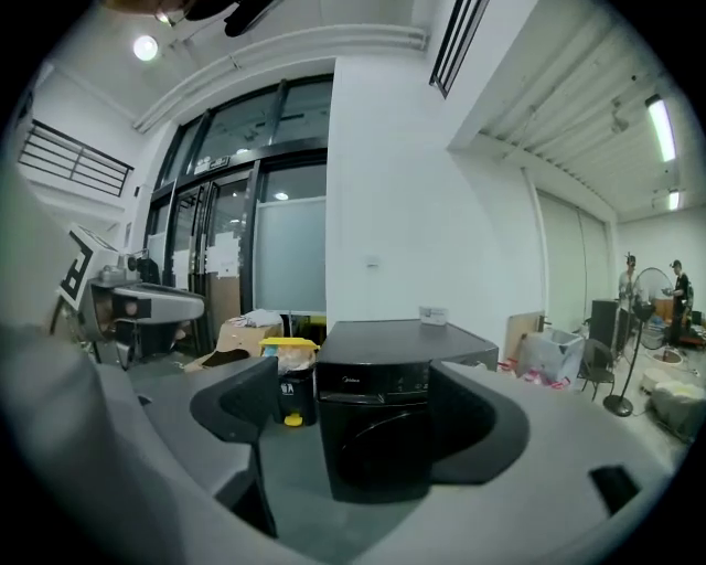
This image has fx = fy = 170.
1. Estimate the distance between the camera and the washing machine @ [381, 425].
The depth is 0.42m.
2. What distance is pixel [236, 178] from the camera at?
It's 1.71m away.
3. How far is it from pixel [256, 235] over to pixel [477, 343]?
It's about 2.14m.
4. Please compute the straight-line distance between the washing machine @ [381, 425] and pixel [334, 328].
My estimate is 0.47m.
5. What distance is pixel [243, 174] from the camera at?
It's about 1.70m away.
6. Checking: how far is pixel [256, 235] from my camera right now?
Its depth is about 1.74m.
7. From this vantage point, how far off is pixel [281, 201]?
I'd say 1.74m.
